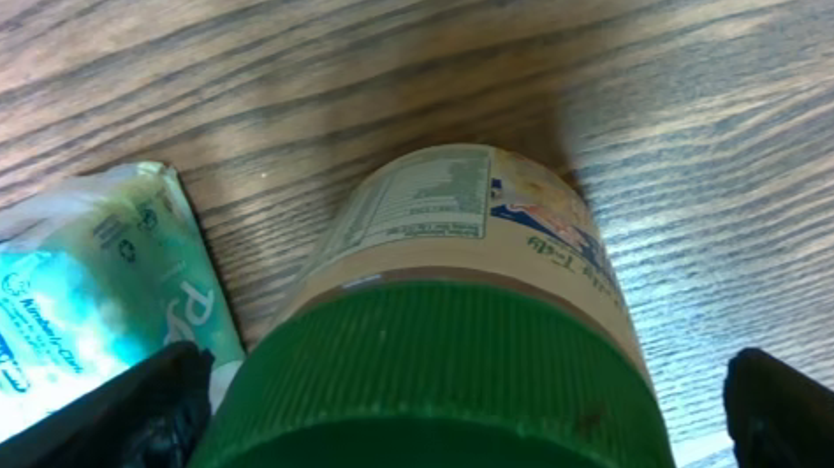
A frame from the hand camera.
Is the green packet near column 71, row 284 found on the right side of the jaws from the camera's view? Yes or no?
no

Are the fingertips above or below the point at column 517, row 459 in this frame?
above

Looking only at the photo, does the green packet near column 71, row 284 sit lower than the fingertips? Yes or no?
no

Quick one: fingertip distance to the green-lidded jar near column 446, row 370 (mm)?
37 mm

